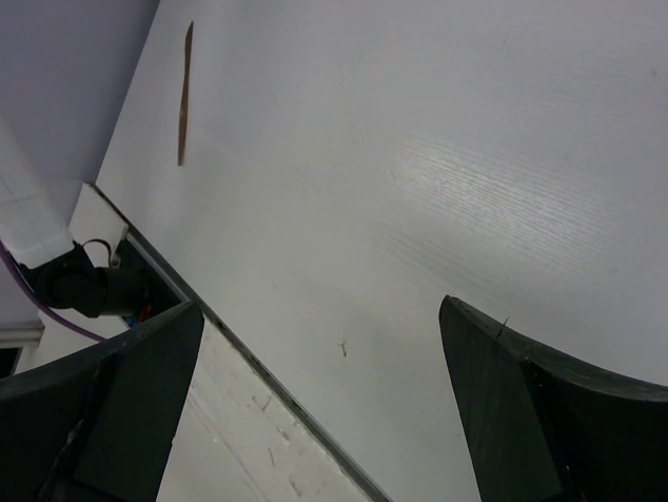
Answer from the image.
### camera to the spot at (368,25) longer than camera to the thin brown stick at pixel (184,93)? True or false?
false

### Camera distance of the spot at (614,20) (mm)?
approximately 266mm

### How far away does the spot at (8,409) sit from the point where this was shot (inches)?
approximately 2.4in

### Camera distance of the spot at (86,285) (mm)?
approximately 472mm

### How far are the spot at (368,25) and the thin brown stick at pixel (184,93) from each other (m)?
approximately 0.294m

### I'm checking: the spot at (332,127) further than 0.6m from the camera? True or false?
false

